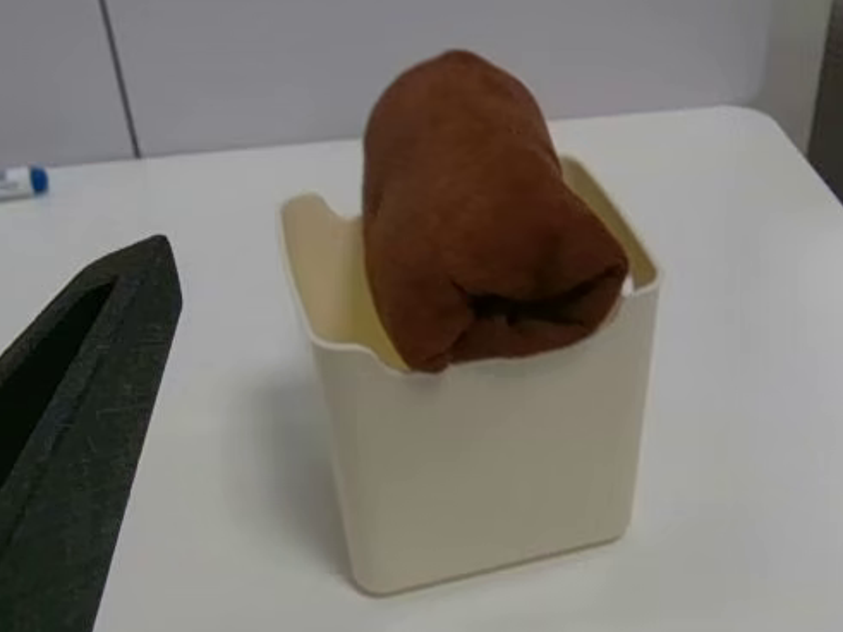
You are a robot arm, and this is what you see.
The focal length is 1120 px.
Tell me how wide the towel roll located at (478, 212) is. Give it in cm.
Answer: 7.0 centimetres.
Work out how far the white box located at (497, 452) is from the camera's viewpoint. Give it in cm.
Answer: 37.9 centimetres.
